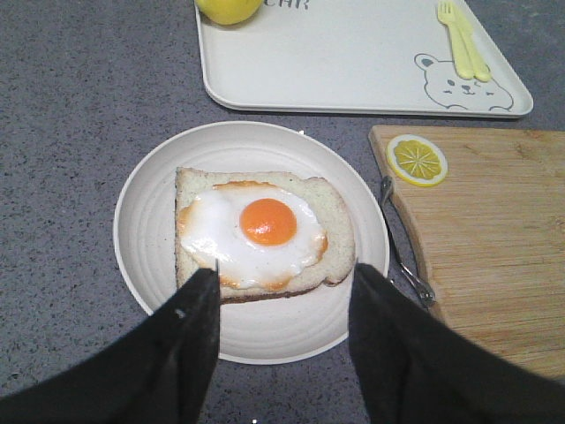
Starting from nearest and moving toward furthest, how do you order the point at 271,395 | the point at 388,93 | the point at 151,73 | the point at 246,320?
the point at 271,395 → the point at 246,320 → the point at 151,73 → the point at 388,93

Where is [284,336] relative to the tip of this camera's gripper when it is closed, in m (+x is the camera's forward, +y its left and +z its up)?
(0.177, -0.001, -0.062)

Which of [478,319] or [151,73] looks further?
[151,73]

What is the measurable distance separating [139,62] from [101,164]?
0.421 ft

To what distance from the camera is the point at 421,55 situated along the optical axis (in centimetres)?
54.5

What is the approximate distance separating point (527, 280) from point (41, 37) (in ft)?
1.567

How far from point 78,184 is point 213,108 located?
13.9 centimetres

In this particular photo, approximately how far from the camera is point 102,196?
33.0cm

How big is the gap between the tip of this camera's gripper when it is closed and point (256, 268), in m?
0.182

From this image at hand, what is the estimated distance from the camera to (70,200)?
32.2cm

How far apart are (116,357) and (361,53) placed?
1.652 ft

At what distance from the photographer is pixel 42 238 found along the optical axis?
0.301 metres

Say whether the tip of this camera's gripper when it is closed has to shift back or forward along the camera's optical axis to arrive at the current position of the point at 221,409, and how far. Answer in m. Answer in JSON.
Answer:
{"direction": "forward", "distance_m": 0.149}

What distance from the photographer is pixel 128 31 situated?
443mm

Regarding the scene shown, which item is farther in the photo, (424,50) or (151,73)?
(424,50)

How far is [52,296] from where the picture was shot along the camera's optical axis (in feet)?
0.921

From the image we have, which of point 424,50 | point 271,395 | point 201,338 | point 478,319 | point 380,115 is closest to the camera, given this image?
point 201,338

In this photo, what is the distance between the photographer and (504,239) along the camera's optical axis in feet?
1.214

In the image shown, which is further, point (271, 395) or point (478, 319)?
point (478, 319)

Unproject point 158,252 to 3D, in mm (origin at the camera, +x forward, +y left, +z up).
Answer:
(310, 89, -41)

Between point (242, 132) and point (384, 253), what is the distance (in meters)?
0.154

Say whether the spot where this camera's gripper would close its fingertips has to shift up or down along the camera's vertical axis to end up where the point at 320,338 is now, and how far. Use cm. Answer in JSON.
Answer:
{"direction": "down", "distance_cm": 6.3}

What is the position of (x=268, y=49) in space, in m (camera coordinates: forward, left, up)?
(0.474, 0.015, 0.157)

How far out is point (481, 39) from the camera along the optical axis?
57.6 centimetres

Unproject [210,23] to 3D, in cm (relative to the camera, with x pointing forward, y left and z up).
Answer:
(47.7, 7.9, 18.6)

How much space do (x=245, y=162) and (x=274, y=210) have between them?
0.227 feet

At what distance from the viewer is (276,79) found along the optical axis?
0.450 meters
